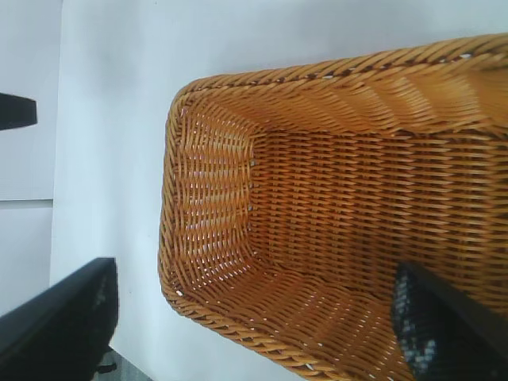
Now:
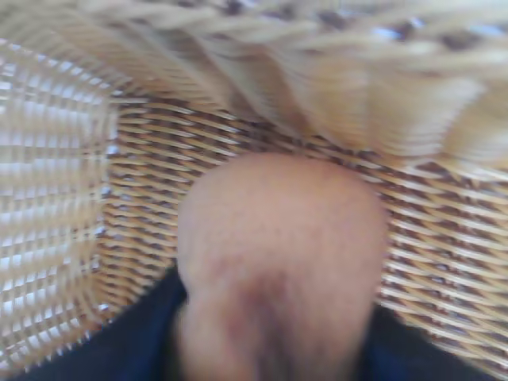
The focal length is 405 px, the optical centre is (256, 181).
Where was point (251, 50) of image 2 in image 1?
[291, 93]
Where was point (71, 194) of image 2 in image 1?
[234, 188]
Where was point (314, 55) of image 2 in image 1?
[310, 89]
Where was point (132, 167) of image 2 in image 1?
[262, 169]
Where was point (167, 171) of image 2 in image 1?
[279, 167]
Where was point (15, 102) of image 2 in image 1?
[209, 143]
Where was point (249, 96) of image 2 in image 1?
[305, 115]
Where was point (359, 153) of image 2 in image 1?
[371, 135]
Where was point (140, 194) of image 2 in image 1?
[267, 183]
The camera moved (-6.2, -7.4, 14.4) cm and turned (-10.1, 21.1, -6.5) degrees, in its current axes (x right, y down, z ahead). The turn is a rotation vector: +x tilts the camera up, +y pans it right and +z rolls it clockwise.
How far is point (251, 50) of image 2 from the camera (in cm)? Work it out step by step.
Match in image 1: (291, 93)
Lens distortion: small
Without the rotation = (291, 93) rotated by (10.1, -21.1, 6.5) degrees = (152, 5)
Disparity in x = 152 - 251 = -99 px
Pixels from centre = 152 - 256 = -104 px
Depth = (focal length · move right - pixels from centre · move ahead) / disparity = (405 · (-6.2) - (-104) · 14.4) / (-99) = (-2511 - (-1497.6)) / (-99) = -1013.4 / (-99) = 10.2 cm
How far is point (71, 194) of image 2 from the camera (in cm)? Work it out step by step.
Match in image 1: (234, 188)
Lens distortion: small
Without the rotation = (234, 188) rotated by (10.1, -21.1, 6.5) degrees = (76, 101)
Disparity in y = 101 - 194 = -93 px
Pixels from centre = 101 - 181 = -80 px
Depth = (focal length · move down - pixels from centre · move ahead) / disparity = (405 · (-7.4) - (-80) · 14.4) / (-93) = (-2997 - (-1152)) / (-93) = -1845 / (-93) = 19.8 cm
